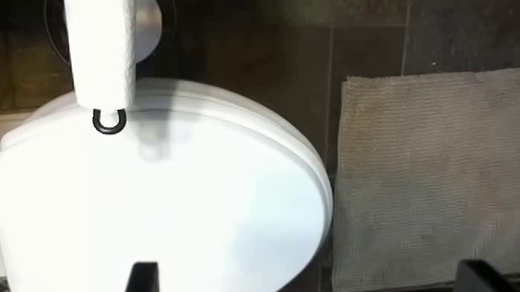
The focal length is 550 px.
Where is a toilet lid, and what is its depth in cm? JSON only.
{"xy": [165, 216], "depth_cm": 69.8}
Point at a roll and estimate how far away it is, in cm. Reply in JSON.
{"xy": [101, 36], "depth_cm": 46.0}
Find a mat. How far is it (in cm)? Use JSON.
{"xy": [472, 177], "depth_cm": 117.4}
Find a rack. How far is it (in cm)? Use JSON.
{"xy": [109, 132], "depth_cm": 49.0}
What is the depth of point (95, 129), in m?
0.497
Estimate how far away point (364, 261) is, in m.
1.201
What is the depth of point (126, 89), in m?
0.480
